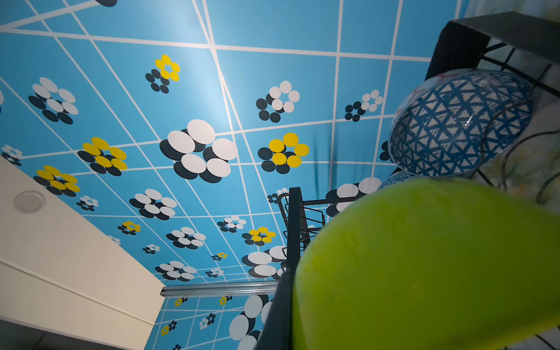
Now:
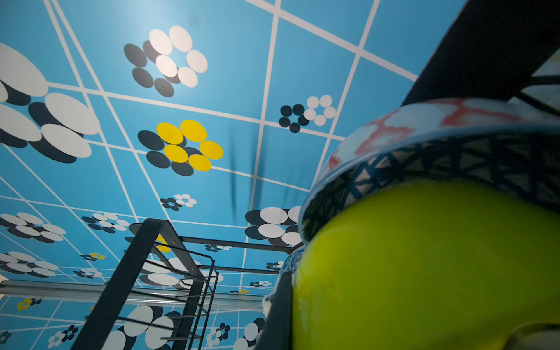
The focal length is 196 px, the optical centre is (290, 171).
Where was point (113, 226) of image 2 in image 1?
[235, 226]
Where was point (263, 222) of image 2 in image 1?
[340, 199]
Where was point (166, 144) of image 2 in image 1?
[274, 153]
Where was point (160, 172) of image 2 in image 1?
[268, 175]
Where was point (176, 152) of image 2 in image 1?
[279, 158]
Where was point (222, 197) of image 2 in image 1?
[308, 184]
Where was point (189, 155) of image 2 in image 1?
[287, 157]
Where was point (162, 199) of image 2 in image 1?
[268, 195]
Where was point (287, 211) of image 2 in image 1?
[357, 185]
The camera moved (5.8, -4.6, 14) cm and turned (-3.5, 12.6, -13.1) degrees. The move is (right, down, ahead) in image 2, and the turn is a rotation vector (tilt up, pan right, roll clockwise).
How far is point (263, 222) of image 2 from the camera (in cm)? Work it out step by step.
Same point in image 1: (340, 199)
Lens distortion: small
With the camera's turn undone = (340, 199) rotated by (3.5, -12.6, 13.1) degrees = (290, 192)
Disparity in y = 192 − 222 = -30 px
Pixels from centre = 192 − 171 = 21 px
Depth = (focal length × move down − pixels from centre × move ahead) ÷ disparity = (196 × (-4.6) − 21 × 14) ÷ (-30) = (-901.6 − 294) ÷ (-30) = -1195.6 ÷ (-30) = 39.9 cm
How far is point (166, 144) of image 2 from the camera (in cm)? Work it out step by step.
Same point in image 1: (274, 153)
Lens distortion: small
With the camera's turn undone = (274, 153) rotated by (3.5, -12.6, 13.1) degrees = (235, 131)
Disparity in x = 235 − 166 = 69 px
Pixels from centre = 235 − 290 = -55 px
Depth = (focal length × move right − pixels from centre × move ahead) ÷ disparity = (196 × 5.8 − (-55) × 14) ÷ 69 = (1136.8 − (-770)) ÷ 69 = 1906.8 ÷ 69 = 27.6 cm
